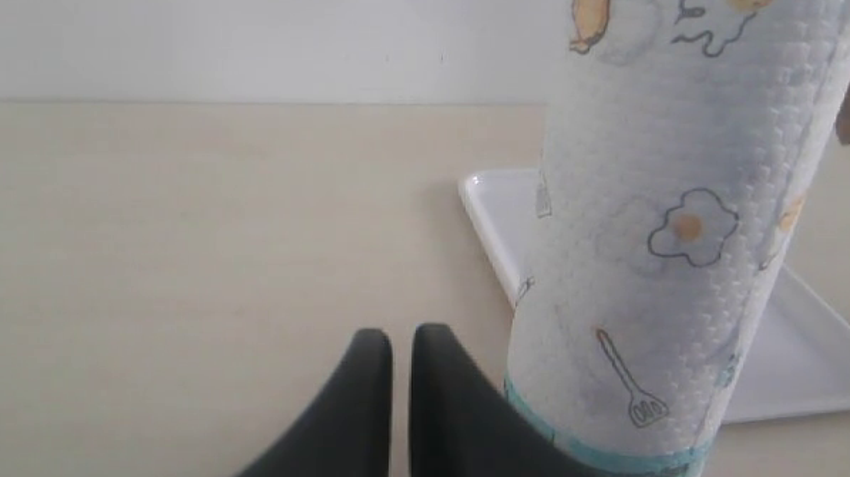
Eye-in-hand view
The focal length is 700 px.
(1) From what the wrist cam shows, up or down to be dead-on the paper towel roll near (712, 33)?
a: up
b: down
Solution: a
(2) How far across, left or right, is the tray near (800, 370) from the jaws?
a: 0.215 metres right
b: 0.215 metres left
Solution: a
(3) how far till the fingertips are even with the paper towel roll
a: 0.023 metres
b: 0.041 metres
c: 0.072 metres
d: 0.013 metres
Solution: c
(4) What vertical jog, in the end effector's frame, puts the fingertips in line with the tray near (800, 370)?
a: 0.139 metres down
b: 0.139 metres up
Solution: a
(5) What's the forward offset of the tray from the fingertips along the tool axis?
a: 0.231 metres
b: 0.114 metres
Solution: a
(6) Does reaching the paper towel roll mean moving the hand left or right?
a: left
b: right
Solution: b
